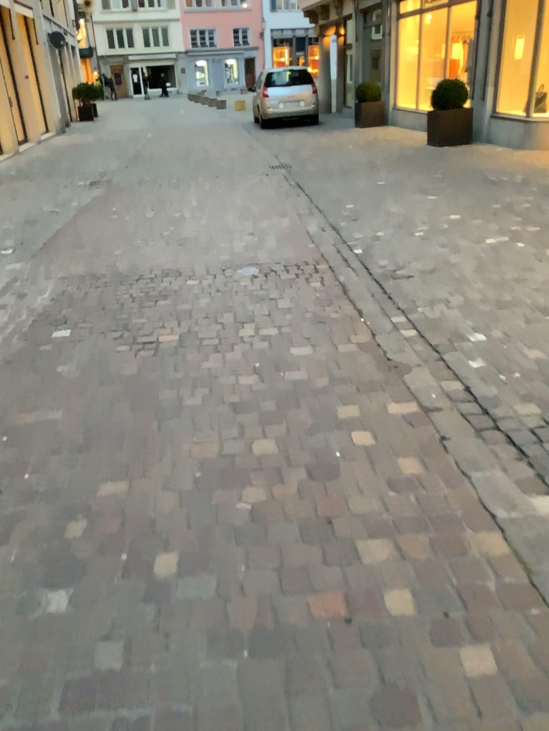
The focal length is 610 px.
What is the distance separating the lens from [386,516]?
1977 millimetres

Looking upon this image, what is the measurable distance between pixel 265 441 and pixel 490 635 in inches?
43.6

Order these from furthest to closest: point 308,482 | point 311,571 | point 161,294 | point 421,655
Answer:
point 161,294 > point 308,482 > point 311,571 > point 421,655

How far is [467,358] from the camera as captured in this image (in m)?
3.05

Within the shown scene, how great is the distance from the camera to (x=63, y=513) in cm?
206

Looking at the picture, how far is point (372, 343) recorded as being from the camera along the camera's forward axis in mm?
3270

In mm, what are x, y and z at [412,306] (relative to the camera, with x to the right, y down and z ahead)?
(851, -365, 3763)

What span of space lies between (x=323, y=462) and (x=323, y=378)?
701 mm

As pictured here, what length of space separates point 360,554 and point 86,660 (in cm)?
80

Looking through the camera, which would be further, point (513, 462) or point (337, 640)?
point (513, 462)

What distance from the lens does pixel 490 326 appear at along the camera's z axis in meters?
3.38

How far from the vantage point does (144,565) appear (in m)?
1.82

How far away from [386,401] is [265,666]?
142cm

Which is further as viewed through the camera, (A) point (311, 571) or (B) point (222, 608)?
(A) point (311, 571)

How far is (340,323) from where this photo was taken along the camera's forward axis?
3554 mm

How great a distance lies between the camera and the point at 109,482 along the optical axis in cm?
221

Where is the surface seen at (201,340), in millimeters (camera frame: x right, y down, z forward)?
(-403, -137, 3389)

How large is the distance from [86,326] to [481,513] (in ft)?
8.54

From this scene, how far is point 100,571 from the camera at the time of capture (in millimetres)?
1808

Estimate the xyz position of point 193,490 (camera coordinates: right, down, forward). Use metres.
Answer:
(-0.28, 0.44, 2.15)

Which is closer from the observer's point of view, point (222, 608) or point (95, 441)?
point (222, 608)

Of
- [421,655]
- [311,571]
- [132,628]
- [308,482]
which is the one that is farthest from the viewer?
[308,482]

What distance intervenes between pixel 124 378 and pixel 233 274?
174 centimetres
